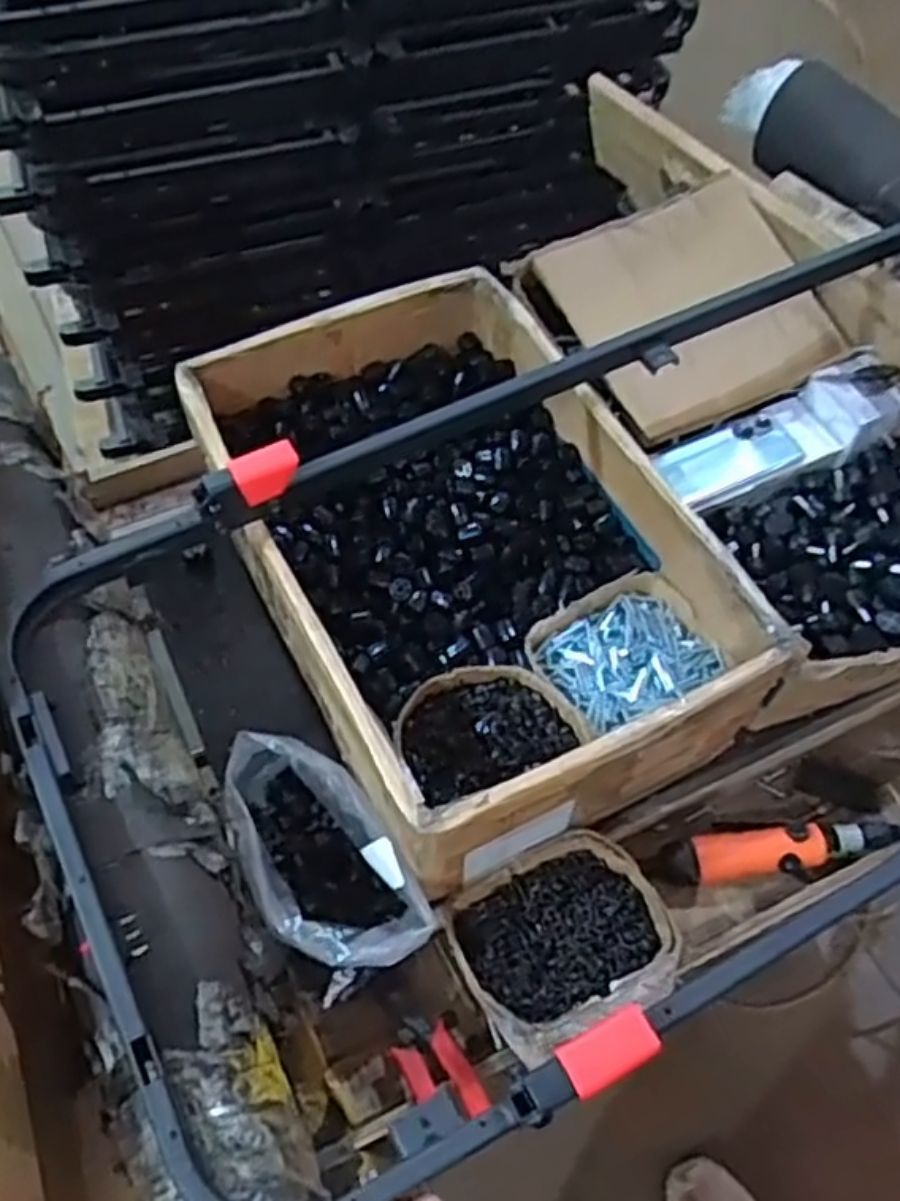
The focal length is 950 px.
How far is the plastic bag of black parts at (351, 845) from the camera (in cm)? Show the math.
Endpoints: (242, 731), (378, 968)
Physical size ≈ 22.5 cm
Size in pixels = √((378 - 242)² + (968 - 731)²) = 273 px
Distance from the camera = focal length · physical size / size in pixels = 950 · 22.5 / 273 = 78.3 cm
